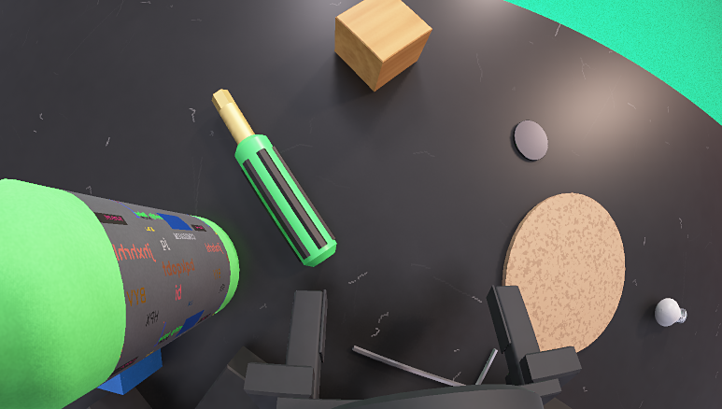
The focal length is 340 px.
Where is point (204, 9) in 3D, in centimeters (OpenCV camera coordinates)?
(-9.5, -11.9, 16.7)

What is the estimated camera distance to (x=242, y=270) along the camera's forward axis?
0.506 feet

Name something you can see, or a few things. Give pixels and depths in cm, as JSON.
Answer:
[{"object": "block", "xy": [380, 37], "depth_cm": 13.8}, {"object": "bulb", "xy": [669, 313], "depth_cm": 15.5}, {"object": "hex key", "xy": [420, 372], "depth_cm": 15.4}, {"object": "screwdriver", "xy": [276, 188], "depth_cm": 14.1}, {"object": "coaster", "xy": [567, 270], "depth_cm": 16.4}, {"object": "bottle", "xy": [75, 291], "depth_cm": 4.3}]

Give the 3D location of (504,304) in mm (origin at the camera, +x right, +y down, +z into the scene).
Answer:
(58, 40, 124)

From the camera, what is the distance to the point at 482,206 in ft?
0.550

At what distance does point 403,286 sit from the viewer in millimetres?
160

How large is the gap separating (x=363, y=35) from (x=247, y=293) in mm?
132

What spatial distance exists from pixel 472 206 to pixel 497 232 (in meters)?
0.020

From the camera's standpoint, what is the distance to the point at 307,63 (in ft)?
0.550

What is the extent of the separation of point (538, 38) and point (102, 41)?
0.289 m

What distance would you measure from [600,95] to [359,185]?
18.0 centimetres

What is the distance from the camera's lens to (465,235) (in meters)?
0.165

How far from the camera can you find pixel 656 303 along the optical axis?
0.173 metres

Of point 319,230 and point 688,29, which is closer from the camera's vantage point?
point 319,230

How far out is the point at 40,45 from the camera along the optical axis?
154 millimetres

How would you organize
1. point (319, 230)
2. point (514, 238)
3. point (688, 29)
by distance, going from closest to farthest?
point (319, 230) → point (514, 238) → point (688, 29)

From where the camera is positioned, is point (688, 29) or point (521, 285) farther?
point (688, 29)

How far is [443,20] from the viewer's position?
0.584 ft
